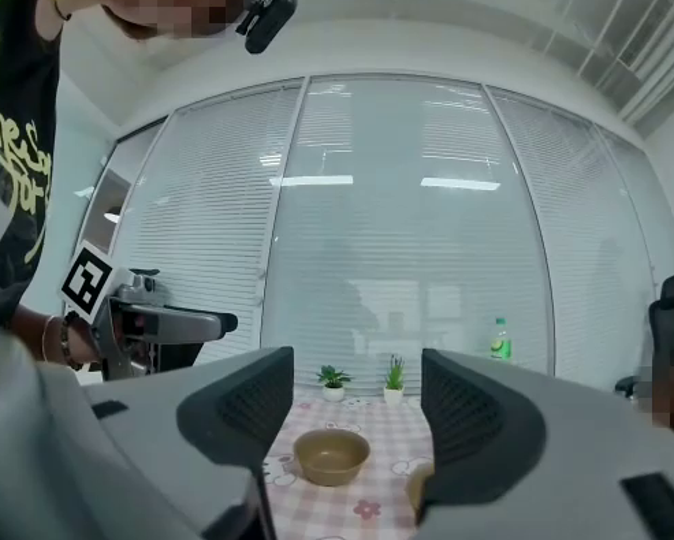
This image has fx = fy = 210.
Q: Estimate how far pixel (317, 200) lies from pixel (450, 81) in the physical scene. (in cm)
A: about 114.7 centimeters
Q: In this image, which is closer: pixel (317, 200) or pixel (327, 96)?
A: pixel (317, 200)
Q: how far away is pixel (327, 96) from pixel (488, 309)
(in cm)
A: about 128.4 centimeters
